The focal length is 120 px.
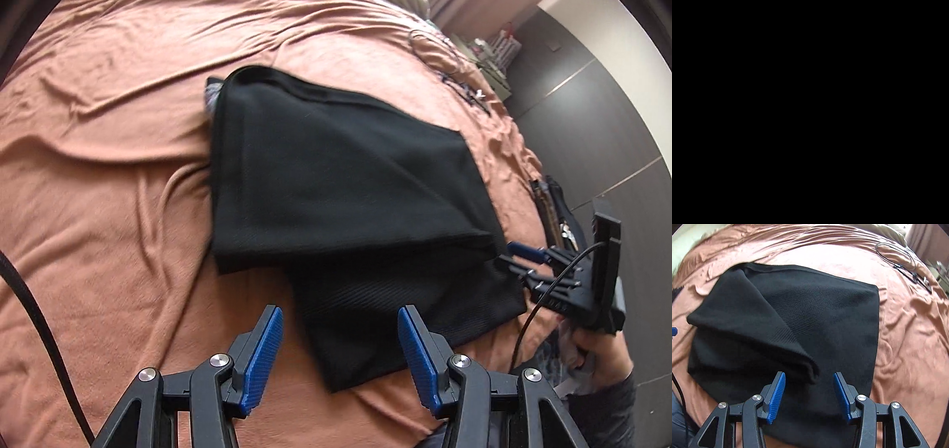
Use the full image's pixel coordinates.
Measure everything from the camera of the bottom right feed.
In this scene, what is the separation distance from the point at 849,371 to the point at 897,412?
10.8 cm

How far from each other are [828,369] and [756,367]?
103 millimetres

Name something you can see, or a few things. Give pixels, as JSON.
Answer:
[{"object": "looped black cable", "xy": [903, 260]}]

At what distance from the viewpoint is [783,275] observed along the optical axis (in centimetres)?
25.2

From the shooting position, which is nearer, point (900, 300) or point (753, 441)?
point (753, 441)

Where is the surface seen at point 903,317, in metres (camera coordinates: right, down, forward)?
(0.209, -0.048, 0.223)

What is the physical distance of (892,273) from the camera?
32.6cm

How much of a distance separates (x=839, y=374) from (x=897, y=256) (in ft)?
1.96

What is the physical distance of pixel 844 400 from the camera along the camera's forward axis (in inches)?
3.10

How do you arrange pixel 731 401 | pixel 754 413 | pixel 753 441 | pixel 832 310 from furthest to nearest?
pixel 832 310, pixel 731 401, pixel 754 413, pixel 753 441

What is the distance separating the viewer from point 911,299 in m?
0.26

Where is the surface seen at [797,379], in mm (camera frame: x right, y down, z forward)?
(-17, 59, 159)

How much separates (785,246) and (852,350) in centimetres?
44.3

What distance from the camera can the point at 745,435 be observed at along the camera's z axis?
1.64 inches

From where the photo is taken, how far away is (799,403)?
0.484 ft

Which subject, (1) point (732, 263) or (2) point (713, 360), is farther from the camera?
(1) point (732, 263)

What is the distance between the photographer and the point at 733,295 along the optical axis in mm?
197

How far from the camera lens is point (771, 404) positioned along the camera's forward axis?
72 millimetres
